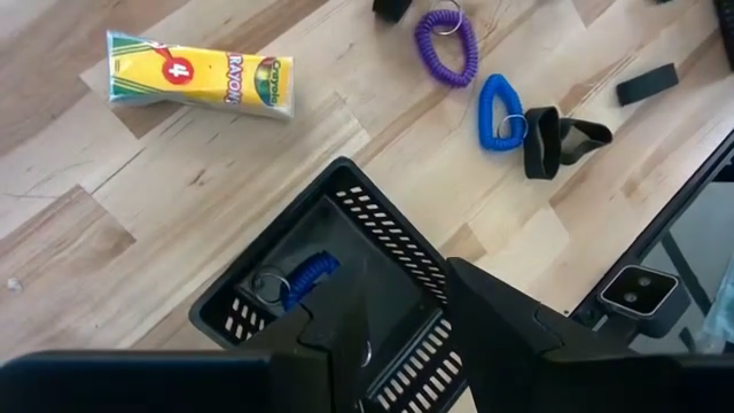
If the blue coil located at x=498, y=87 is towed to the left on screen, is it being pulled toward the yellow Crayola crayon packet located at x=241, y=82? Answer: yes
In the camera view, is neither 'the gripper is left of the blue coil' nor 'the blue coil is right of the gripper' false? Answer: yes
